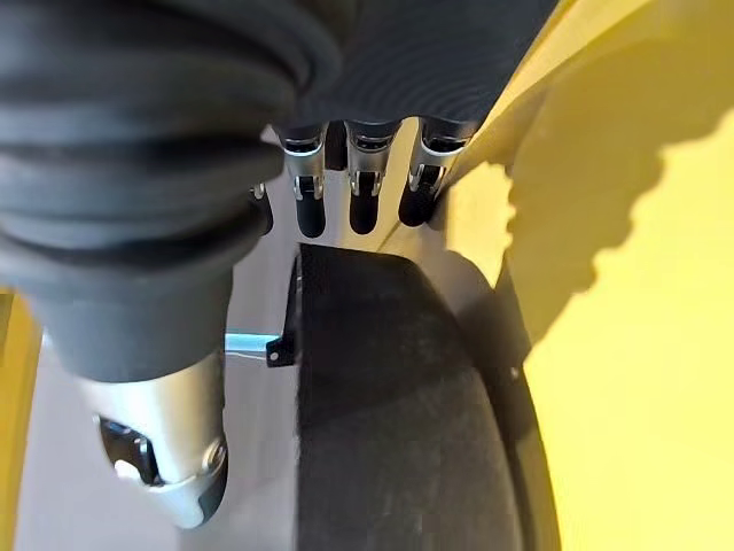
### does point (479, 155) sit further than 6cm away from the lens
Yes

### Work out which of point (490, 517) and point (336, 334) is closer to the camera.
point (490, 517)

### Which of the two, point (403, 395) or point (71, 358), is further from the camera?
point (403, 395)

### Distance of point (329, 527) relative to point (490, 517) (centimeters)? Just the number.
3.5

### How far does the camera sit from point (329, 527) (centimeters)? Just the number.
7.2

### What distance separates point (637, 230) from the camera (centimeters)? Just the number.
7.6

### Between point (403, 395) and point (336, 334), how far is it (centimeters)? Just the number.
2.4

